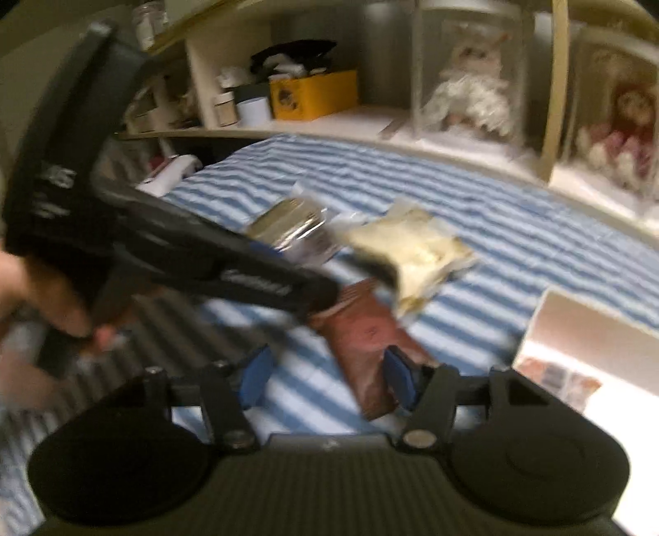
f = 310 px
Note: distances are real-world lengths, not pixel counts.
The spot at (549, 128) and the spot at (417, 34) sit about 201mm from each other.
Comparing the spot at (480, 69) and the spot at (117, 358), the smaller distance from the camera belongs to the spot at (117, 358).
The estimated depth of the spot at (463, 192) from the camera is 288mm.
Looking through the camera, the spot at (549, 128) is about 239mm away.
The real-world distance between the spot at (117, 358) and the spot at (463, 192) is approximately 358mm.
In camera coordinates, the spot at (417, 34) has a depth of 285mm.
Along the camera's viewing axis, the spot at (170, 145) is 851mm out.
